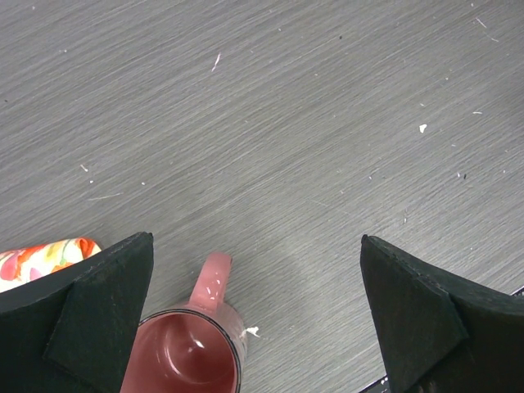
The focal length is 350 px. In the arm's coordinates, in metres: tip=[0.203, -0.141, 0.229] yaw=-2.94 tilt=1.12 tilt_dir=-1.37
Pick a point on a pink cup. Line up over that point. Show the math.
Pink cup: at (191, 341)
Where the gripper would land: (258, 268)
Error right in the image ≈ -0.064 m
Error up in the image ≈ -0.070 m
Image right, in the arm's axes = (cos(yaw), sin(yaw)) = (cos(-2.94), sin(-2.94)) = (-0.980, -0.200)
Image up, in the arm's axes = (-sin(yaw), cos(yaw)) = (0.200, -0.980)
Move = error right × image right + error up × image up = -0.064 × (-0.980, -0.200) + (-0.070) × (0.200, -0.980) = (0.049, 0.081) m
Target = tip + move = (0.203, -0.141) + (0.049, 0.081) = (0.252, -0.060) m
Length of the move = √(0.049² + 0.081²) = 0.095 m
Lined up already (within 0.02 m)? 0.095 ≥ 0.02, so no
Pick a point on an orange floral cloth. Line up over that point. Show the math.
Orange floral cloth: at (0, 272)
Where the gripper would land: (258, 268)
Error right in the image ≈ -0.232 m
Error up in the image ≈ -0.007 m
Image right, in the arm's axes = (cos(yaw), sin(yaw)) = (cos(-2.94), sin(-2.94)) = (-0.980, -0.200)
Image up, in the arm's axes = (-sin(yaw), cos(yaw)) = (0.200, -0.980)
Move = error right × image right + error up × image up = -0.232 × (-0.980, -0.200) + (-0.007) × (0.200, -0.980) = (0.226, 0.053) m
Target = tip + move = (0.203, -0.141) + (0.226, 0.053) = (0.429, -0.088) m
Length of the move = √(0.226² + 0.053²) = 0.232 m
Lined up already (within 0.02 m)? 0.232 ≥ 0.02, so no
